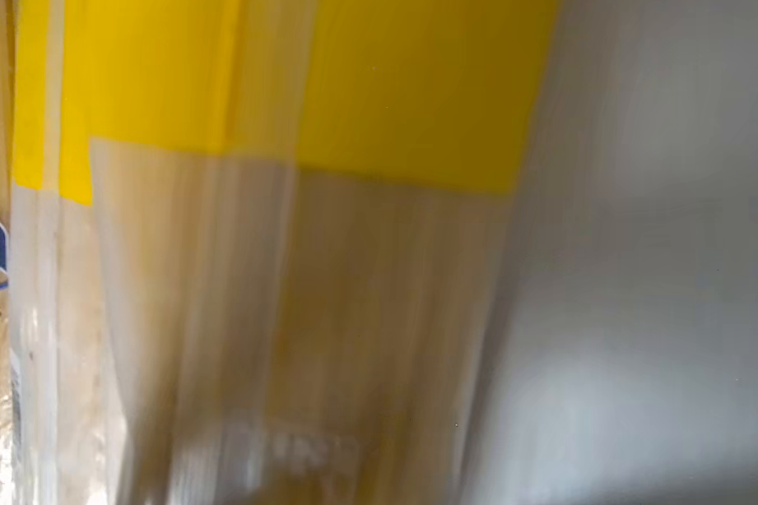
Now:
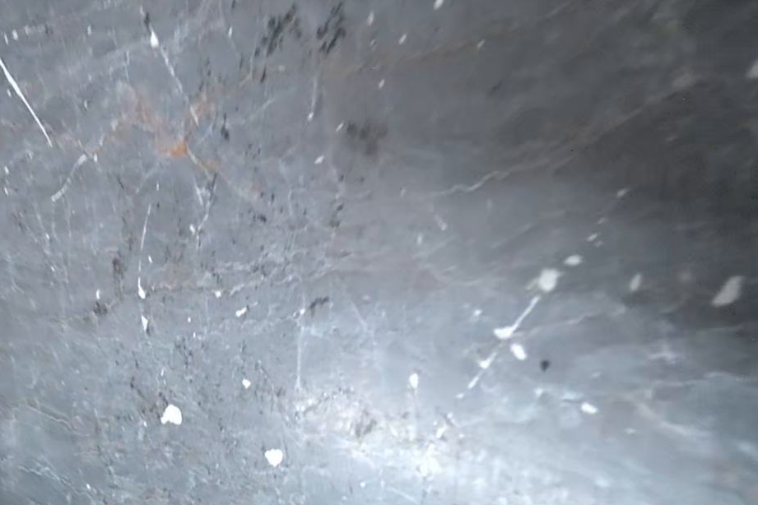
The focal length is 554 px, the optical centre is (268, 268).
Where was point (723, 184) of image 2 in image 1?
out of view
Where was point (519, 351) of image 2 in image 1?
out of view
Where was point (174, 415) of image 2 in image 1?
out of view
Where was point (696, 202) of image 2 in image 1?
out of view
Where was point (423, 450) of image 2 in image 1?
out of view
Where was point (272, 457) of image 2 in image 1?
out of view
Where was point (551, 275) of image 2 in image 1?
out of view
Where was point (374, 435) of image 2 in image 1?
out of view
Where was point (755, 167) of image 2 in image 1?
out of view
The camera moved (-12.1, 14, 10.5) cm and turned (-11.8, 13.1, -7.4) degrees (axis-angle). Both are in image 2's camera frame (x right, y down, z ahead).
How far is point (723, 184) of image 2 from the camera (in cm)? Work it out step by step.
Match in image 1: out of view, so can't triangulate
Estimated depth: about 12.3 cm
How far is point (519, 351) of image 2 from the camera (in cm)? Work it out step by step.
Match in image 1: out of view, so can't triangulate
Estimated depth: about 15.2 cm
